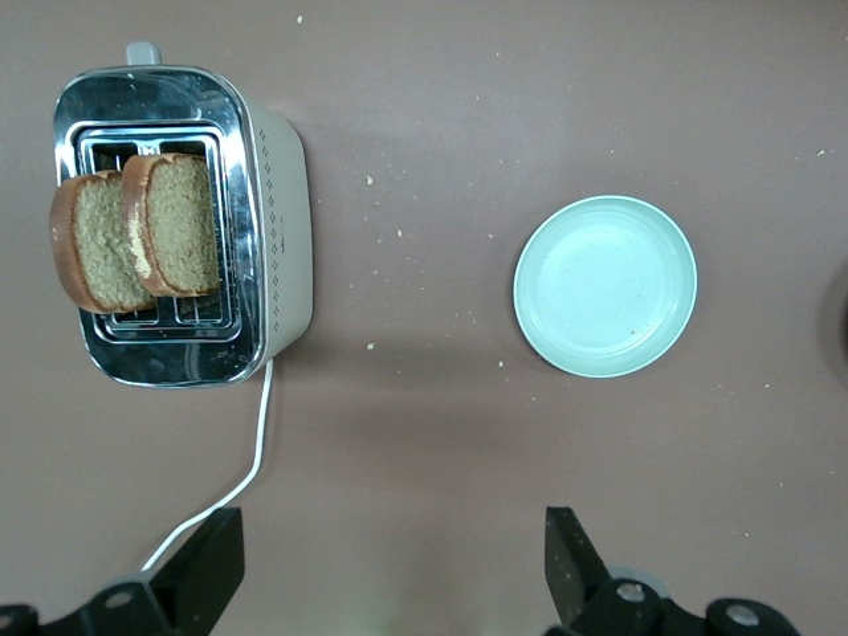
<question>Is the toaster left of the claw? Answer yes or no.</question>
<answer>Yes</answer>
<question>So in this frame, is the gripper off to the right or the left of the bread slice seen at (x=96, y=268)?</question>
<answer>right</answer>
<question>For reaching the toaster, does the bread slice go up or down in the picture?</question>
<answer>up</answer>
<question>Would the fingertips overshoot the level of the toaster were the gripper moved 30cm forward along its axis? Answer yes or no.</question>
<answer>Yes</answer>
